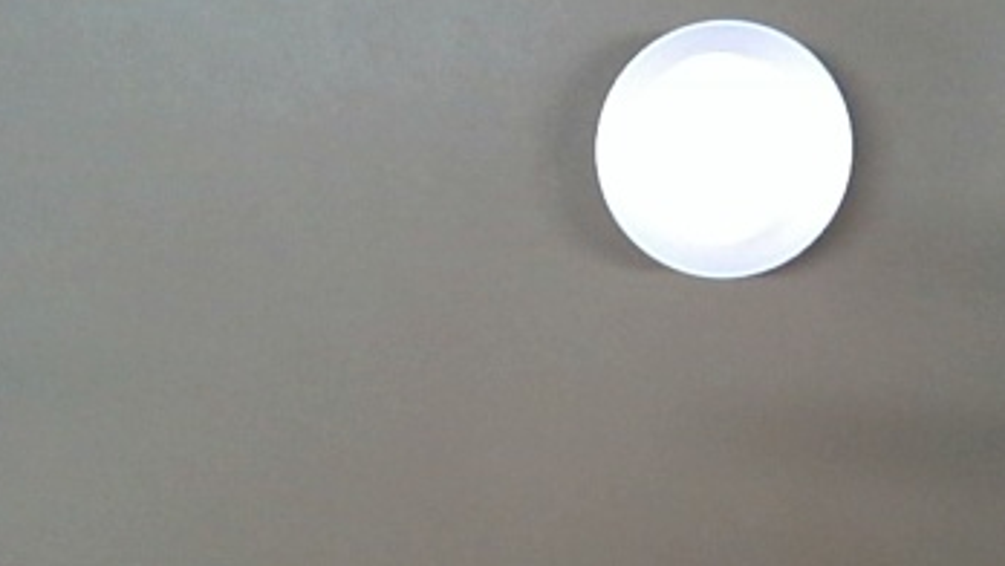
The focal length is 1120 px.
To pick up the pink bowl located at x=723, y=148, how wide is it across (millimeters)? ~128 millimeters
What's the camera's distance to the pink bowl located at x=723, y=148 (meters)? ~0.564 meters
